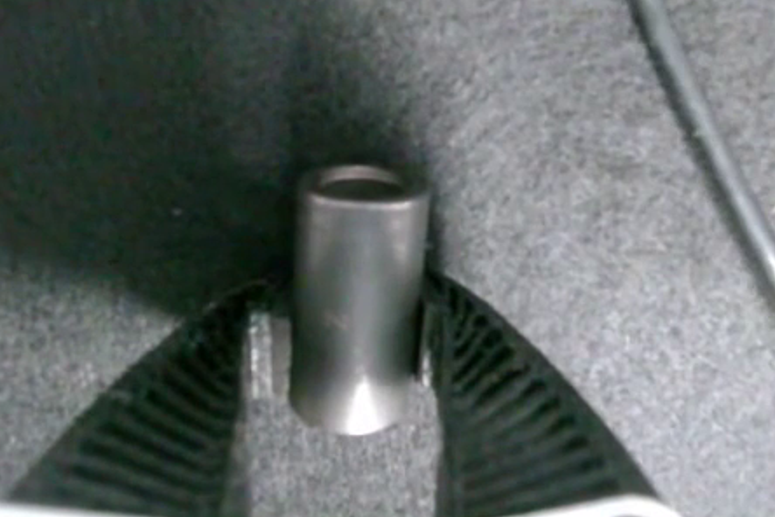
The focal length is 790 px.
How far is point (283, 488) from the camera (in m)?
0.133
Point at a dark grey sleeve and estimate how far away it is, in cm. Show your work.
Position in the image: (358, 282)
Edges: (349, 433), (365, 165)
Size in the image = √((365 - 349)² + (433 - 165)²) = 268 px
Physical size ≈ 3.8 cm
Depth = focal length × physical size / size in the image = 790 × 3.8 / 268 = 11.2 cm
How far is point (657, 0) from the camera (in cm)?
11.2
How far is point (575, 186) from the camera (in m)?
0.120
